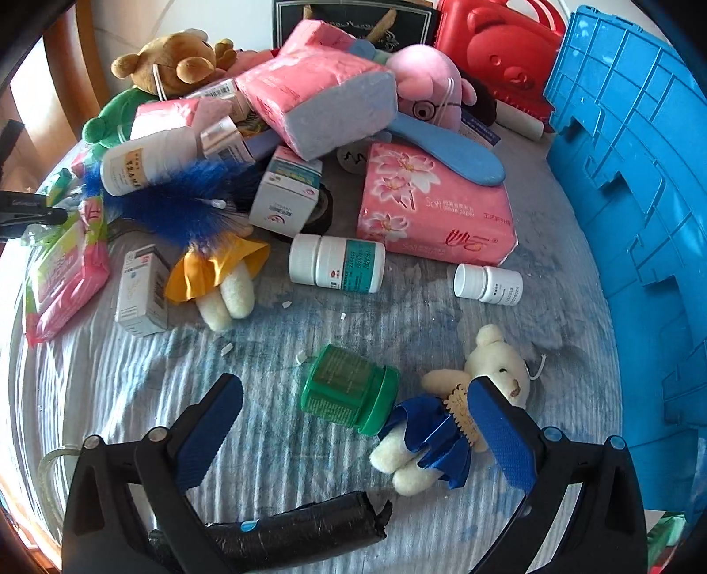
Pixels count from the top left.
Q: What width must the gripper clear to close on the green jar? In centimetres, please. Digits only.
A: 3.8
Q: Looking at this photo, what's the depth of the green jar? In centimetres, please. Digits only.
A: 12.5
